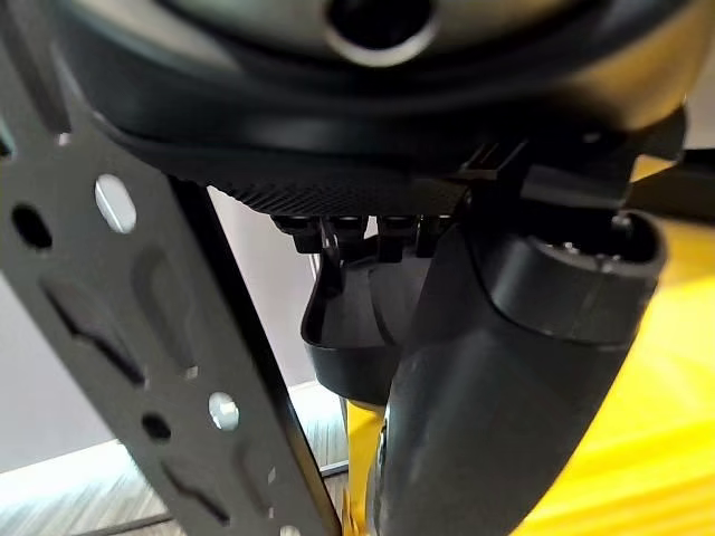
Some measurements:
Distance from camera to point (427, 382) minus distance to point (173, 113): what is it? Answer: about 2.4 centimetres
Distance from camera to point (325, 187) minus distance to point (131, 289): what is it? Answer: about -2.8 centimetres
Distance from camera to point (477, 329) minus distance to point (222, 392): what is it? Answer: about -4.8 centimetres
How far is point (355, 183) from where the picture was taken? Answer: about 6.5 centimetres
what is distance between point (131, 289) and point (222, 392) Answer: about 4.2 centimetres
